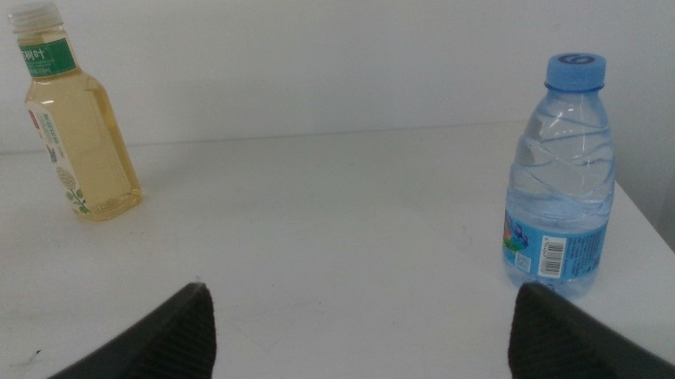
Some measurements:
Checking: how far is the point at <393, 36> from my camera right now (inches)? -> 22.6 in.
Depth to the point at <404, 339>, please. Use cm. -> 32.4 cm.
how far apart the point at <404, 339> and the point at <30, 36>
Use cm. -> 39.2 cm.
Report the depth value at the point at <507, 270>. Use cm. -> 35.3 cm.
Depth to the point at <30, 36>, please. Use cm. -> 41.4 cm.
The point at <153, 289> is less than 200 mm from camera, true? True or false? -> False.
